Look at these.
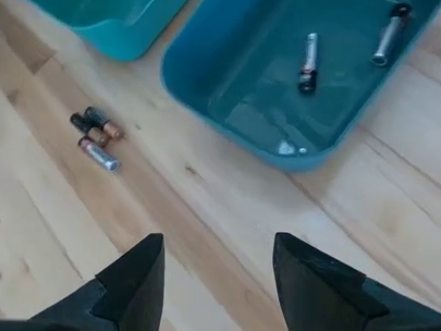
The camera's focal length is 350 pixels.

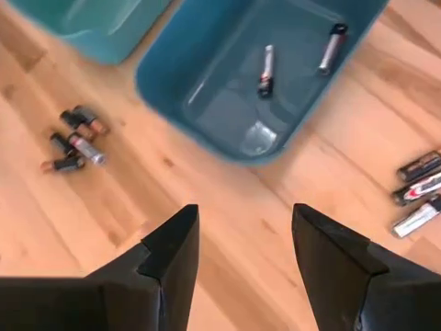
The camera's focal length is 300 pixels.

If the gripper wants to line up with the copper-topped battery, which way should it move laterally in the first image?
left
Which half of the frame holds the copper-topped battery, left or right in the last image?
right
